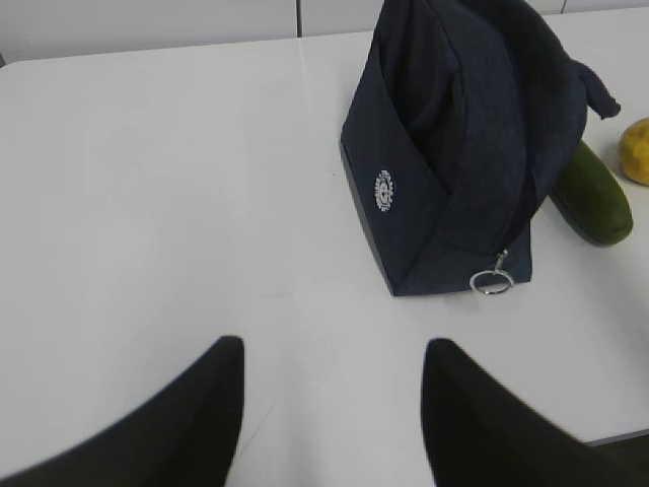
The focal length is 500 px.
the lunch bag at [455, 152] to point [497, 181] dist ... 30 mm
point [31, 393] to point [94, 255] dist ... 119 mm
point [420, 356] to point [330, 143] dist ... 241 mm
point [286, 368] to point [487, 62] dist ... 244 mm
